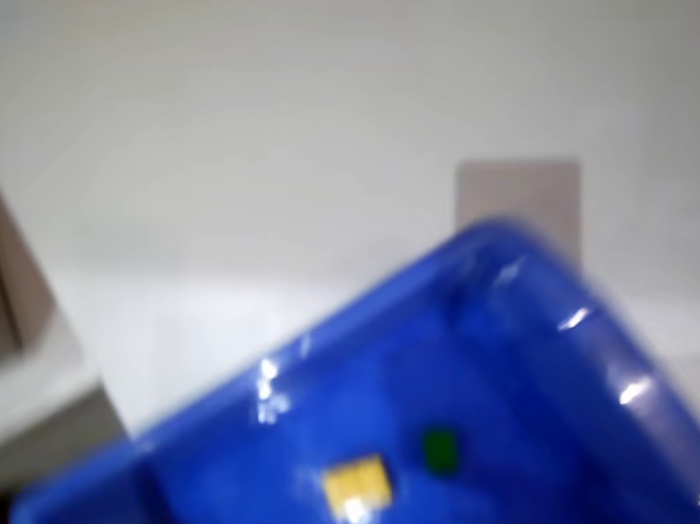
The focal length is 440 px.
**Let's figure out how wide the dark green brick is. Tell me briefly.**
To grasp the dark green brick, the gripper must open about 1.4 cm.

